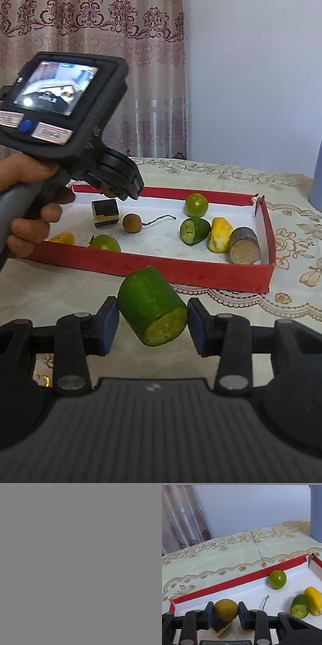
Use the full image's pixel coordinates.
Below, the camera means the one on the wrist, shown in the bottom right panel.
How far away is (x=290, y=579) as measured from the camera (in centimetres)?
26.0

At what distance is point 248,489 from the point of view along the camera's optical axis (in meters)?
0.968

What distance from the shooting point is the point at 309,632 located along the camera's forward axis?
64 millimetres

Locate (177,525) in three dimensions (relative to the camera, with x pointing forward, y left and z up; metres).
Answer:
(0.982, 0.548, 0.352)

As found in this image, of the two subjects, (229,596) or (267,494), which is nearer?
(229,596)

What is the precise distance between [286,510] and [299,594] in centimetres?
102.9

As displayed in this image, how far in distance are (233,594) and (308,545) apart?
28.1 centimetres

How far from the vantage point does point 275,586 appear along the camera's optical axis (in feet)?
0.784

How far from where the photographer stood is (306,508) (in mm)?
978

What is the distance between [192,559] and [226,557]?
5.31 inches

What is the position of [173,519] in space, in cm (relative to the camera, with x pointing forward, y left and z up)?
(93.5, 56.7, 40.1)

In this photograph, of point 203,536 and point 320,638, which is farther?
point 203,536

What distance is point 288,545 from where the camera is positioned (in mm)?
385

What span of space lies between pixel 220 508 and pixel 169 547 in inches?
22.94

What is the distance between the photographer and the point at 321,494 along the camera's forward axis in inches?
11.30

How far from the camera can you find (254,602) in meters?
0.233

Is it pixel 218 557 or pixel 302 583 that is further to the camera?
pixel 218 557
